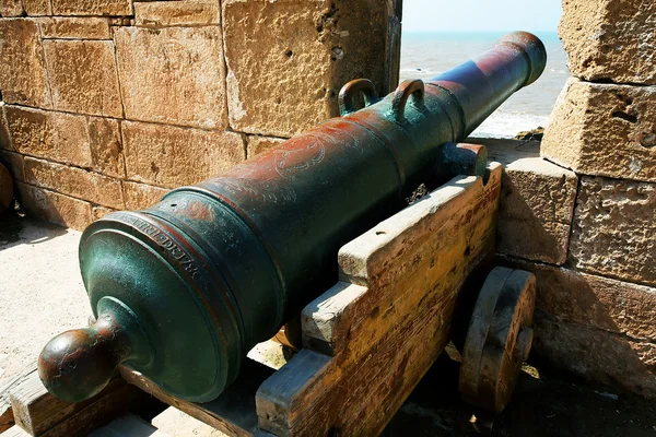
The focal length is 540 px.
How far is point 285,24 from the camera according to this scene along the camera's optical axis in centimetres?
371

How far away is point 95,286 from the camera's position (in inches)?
70.3

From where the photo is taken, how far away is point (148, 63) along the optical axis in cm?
470

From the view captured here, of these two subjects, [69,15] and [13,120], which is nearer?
[69,15]

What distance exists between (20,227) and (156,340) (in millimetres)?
5478

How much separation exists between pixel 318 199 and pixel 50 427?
1.41 metres

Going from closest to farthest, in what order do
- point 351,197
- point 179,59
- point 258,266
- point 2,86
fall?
1. point 258,266
2. point 351,197
3. point 179,59
4. point 2,86

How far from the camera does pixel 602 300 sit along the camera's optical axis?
3.17 metres

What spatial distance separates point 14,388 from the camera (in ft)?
7.02

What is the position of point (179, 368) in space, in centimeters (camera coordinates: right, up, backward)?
(-48, -49, -174)

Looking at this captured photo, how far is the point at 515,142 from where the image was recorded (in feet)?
13.1

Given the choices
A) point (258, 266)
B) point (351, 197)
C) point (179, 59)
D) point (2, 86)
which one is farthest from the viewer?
point (2, 86)

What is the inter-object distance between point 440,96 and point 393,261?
4.07 ft

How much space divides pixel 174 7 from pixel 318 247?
10.5 ft

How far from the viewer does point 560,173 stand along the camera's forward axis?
308 cm

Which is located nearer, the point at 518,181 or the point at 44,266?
the point at 518,181

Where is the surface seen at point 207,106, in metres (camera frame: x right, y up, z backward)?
(-1.00, 0.93, -4.46)

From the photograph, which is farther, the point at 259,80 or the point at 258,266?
the point at 259,80

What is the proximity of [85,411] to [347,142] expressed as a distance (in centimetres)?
159

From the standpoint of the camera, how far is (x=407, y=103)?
2.73 meters

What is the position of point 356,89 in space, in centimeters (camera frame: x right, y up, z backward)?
(15, 67, -280)

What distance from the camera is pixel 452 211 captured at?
2.50 meters

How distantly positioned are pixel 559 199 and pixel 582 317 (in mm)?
759
